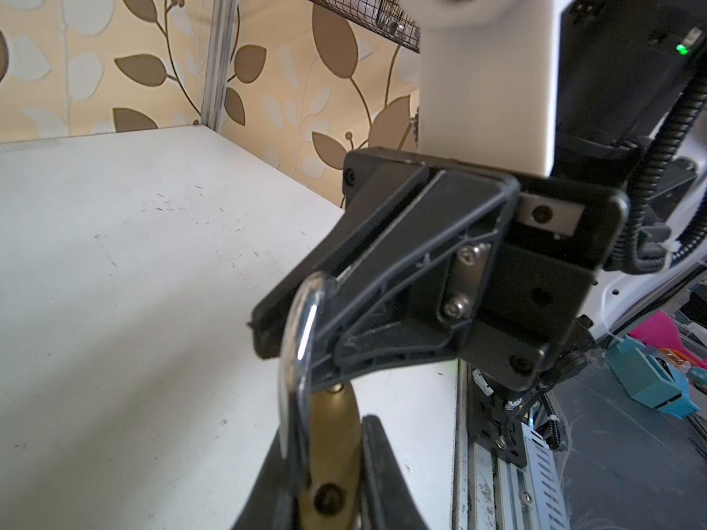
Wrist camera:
- pixel column 37, row 251-pixel column 146, row 141 closer to camera: Pixel column 37, row 251
- pixel column 402, row 353 or pixel column 632, row 393 farther away: Pixel column 632, row 393
- pixel column 338, row 84 z-depth: 63.3cm
